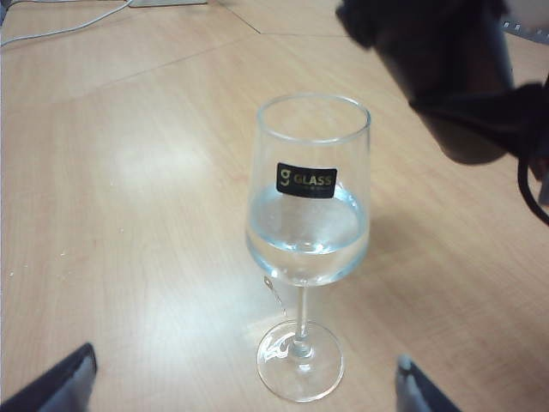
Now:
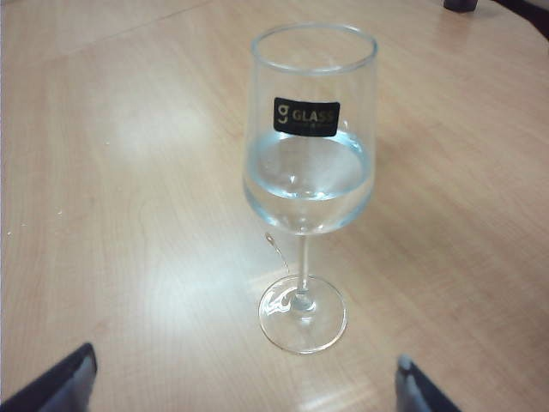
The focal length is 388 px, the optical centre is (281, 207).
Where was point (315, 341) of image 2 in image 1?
[312, 389]
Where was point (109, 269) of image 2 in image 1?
[109, 312]
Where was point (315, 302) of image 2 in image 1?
[312, 349]
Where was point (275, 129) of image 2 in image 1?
[278, 189]
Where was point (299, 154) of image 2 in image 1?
[300, 212]
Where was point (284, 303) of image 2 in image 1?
[282, 349]
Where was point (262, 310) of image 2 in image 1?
[260, 356]
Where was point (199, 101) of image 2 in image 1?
[201, 145]
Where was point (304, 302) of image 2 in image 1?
[302, 349]
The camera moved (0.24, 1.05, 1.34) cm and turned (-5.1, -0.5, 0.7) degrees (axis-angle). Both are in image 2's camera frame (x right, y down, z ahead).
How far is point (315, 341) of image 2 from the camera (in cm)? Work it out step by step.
Same point in image 1: (312, 389)
Lens distortion: small
Without the rotation = (312, 389) rotated by (5.1, 0.5, -0.7) degrees = (316, 348)
Shift in y = 348 − 341 = 7 px, too small to triangulate
Estimated depth ≈ 31.0 cm
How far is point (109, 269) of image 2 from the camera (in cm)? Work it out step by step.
Same point in image 1: (109, 312)
Lens distortion: small
Without the rotation = (109, 312) rotated by (5.1, 0.5, -0.7) degrees = (117, 277)
Shift in x = 117 − 109 = 8 px, too small to triangulate
Estimated depth ≈ 37.1 cm
